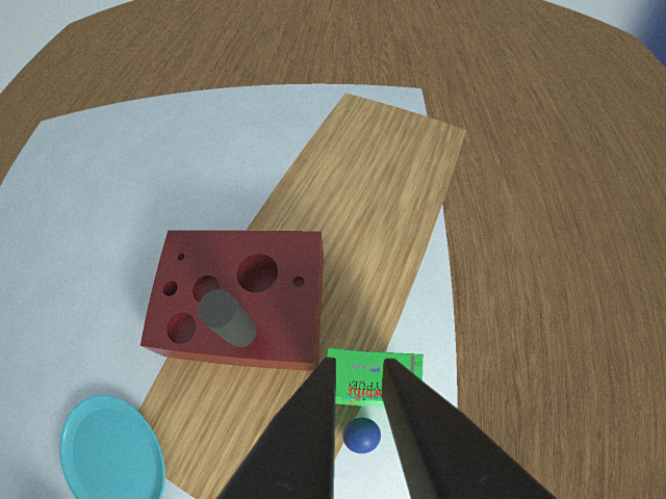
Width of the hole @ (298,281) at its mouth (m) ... 0.011
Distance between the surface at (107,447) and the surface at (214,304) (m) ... 0.247
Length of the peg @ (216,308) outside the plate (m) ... 0.065
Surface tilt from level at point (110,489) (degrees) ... 0
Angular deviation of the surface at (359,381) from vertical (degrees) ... 90
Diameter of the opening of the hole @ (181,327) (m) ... 0.031
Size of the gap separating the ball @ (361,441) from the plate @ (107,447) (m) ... 0.185
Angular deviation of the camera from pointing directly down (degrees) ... 28
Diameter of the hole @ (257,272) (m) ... 0.041
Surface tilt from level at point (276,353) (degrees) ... 0
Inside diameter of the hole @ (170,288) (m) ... 0.017
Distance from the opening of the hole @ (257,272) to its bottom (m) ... 0.031
